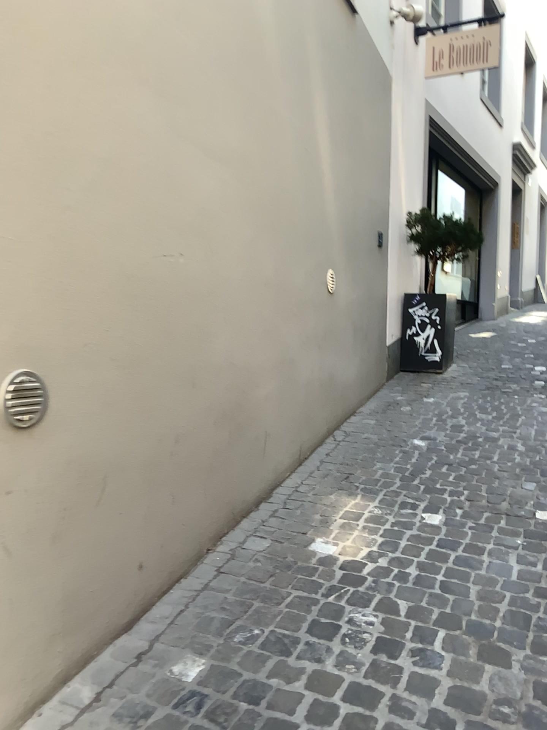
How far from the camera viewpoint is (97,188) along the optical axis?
178 cm

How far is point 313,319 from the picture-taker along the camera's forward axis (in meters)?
3.63

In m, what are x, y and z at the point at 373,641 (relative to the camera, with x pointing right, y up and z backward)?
(0.30, -0.86, -1.88)

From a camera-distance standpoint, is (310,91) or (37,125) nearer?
(37,125)

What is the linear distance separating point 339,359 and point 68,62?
2777 millimetres

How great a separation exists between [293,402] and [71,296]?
1.85 meters

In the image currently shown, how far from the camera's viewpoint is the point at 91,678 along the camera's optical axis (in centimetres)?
175

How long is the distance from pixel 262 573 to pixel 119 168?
1.53 metres

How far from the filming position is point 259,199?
2861 mm

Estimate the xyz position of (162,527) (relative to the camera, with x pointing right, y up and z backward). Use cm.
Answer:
(-40, -59, -219)

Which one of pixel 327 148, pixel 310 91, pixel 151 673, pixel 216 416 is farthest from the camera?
pixel 327 148

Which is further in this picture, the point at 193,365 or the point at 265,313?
the point at 265,313

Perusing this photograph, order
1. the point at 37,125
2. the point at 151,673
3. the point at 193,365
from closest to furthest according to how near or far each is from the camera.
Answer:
the point at 37,125 < the point at 151,673 < the point at 193,365

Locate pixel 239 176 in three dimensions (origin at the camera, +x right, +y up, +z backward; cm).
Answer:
(-15, 81, -266)

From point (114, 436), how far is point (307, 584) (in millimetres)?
903

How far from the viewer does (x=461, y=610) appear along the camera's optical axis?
2.02 m

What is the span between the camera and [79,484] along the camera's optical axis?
1.77 meters

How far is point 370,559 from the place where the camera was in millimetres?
2375

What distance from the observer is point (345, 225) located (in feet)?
14.0

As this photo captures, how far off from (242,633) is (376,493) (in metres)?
1.24

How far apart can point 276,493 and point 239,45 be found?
208 cm

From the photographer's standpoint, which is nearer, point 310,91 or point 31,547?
point 31,547

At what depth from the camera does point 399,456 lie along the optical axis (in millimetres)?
3514
